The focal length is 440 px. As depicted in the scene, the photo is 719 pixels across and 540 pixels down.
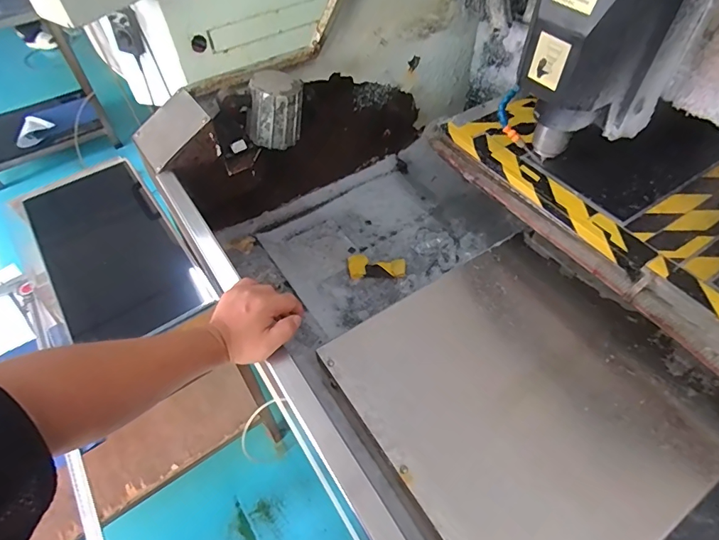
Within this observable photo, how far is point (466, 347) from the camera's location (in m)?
0.735

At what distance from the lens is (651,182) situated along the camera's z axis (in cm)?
79.9

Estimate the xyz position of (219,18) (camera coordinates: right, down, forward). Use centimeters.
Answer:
(-41.7, -75.0, 131.4)

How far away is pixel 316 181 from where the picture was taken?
113.8cm

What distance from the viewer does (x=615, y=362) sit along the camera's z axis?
27.43 inches

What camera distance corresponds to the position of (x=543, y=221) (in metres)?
0.787

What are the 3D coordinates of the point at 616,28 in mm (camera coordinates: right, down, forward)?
(339, -319, 581)

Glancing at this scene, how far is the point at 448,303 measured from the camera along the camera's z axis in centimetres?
77.9

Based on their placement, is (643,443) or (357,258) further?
(357,258)

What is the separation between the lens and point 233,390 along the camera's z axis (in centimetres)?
120.8

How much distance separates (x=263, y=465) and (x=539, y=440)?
36.46 inches

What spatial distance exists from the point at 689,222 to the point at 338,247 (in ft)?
2.253

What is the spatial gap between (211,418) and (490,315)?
816mm

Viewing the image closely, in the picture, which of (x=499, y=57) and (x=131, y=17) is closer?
(x=499, y=57)

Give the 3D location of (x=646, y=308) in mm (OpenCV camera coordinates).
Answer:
(434, 58, 665)

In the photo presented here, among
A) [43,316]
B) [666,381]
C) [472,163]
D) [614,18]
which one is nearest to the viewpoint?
[614,18]

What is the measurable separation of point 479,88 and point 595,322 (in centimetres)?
67.2

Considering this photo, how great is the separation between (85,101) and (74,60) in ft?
1.053

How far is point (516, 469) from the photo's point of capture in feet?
2.006

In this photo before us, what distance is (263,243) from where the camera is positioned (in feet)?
3.469

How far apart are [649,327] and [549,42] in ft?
1.591

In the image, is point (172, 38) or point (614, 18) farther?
point (172, 38)

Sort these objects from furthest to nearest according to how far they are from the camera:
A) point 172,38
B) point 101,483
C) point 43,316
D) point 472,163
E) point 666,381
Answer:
1. point 172,38
2. point 101,483
3. point 43,316
4. point 472,163
5. point 666,381
